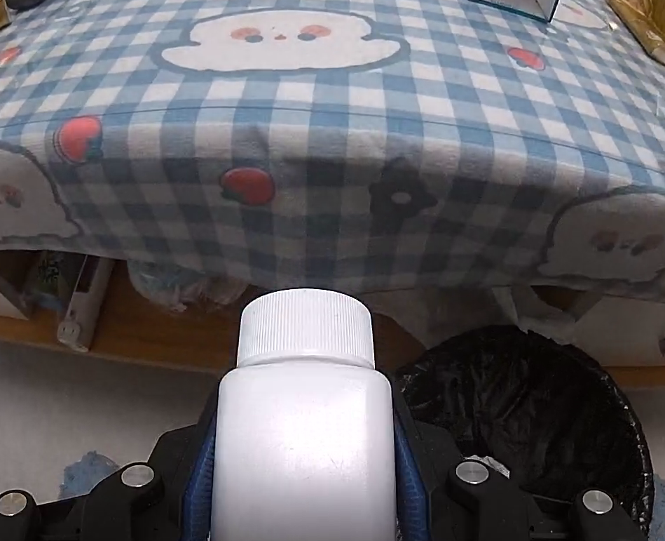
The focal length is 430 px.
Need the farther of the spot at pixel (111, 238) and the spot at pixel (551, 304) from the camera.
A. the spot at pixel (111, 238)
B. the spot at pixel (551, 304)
B
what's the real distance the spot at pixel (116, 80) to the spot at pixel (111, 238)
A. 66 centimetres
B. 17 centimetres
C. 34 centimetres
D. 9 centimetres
D
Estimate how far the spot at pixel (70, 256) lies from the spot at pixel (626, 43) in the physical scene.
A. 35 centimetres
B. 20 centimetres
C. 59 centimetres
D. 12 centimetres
C
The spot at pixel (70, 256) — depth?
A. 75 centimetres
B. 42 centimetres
B
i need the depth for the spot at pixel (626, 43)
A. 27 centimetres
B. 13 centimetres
A
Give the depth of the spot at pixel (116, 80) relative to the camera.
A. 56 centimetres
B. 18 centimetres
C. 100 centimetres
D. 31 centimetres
B
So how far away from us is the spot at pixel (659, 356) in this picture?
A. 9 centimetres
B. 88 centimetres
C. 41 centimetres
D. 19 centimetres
C
